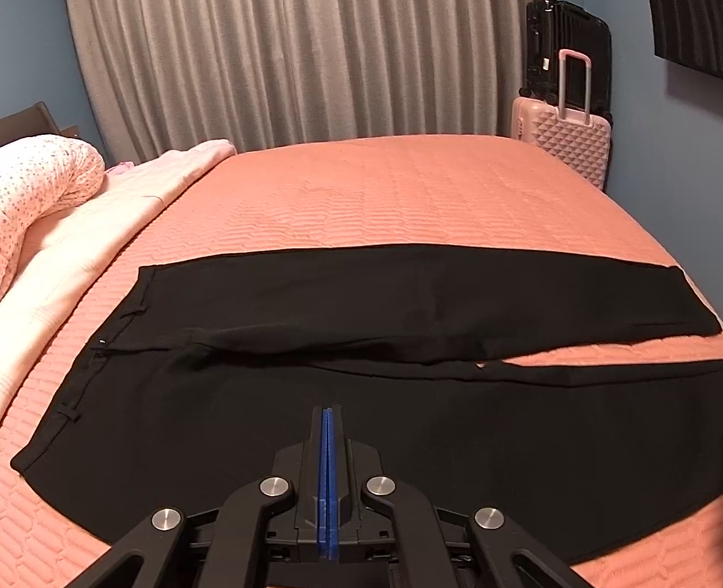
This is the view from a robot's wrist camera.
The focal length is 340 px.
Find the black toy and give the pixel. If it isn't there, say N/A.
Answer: N/A
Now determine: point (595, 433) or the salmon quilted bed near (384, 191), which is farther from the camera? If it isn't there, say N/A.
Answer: As for point (595, 433) and the salmon quilted bed near (384, 191), the farther away is the salmon quilted bed near (384, 191).
